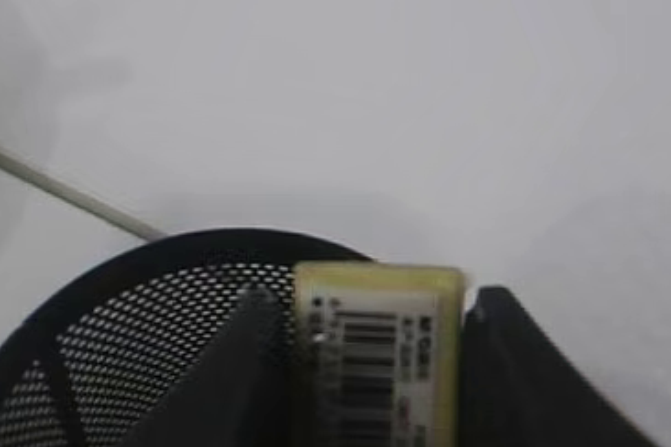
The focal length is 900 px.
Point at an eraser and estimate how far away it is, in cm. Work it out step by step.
Location: (373, 394)
Endpoints: (309, 394), (458, 400)
Apparent span = √((458 - 309)² + (400 - 394)²) = 149 px
Real span ≈ 1.8 cm
Depth = focal length · real span / apparent span = 900 · 1.8 / 149 = 10.9 cm
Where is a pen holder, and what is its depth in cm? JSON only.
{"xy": [85, 363], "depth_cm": 15.8}
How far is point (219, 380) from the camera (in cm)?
9.1
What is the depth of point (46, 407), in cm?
15.4
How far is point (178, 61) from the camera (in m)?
0.328
